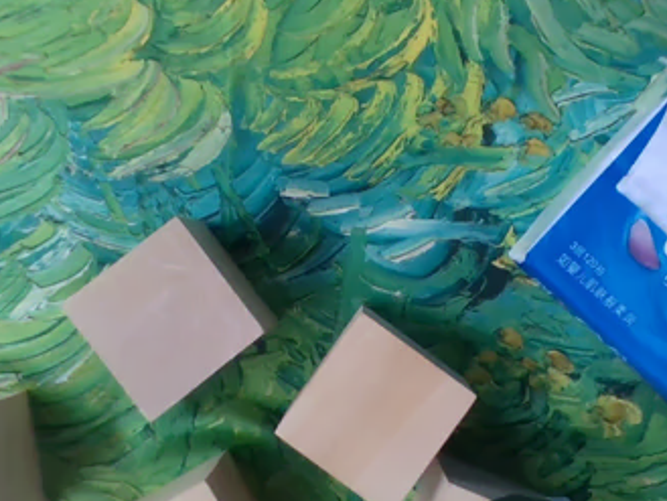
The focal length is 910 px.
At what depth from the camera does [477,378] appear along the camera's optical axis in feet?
1.381

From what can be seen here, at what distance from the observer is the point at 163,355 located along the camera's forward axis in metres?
0.370

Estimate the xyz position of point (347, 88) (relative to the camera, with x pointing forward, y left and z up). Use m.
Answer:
(0.425, -0.007, 0.075)

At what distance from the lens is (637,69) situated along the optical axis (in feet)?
1.378

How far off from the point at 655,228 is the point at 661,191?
1.5cm

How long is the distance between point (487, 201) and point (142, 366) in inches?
6.72

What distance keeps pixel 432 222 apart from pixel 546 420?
0.106 meters

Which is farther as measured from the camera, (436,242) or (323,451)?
(436,242)

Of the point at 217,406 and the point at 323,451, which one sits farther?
the point at 217,406

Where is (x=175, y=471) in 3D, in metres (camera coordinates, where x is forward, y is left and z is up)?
(0.425, 0.072, -0.101)

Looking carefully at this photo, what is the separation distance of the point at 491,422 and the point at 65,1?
0.905 feet

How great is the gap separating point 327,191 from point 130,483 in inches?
6.35

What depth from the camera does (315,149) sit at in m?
0.425

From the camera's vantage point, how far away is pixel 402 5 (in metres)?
0.425

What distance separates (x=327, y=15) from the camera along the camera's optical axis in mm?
426

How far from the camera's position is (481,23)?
0.423m

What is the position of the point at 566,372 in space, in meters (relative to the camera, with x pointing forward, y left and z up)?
(0.419, -0.108, -0.056)

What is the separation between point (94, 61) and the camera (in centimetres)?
42.9

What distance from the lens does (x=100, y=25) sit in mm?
429

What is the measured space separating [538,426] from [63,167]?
0.249 meters
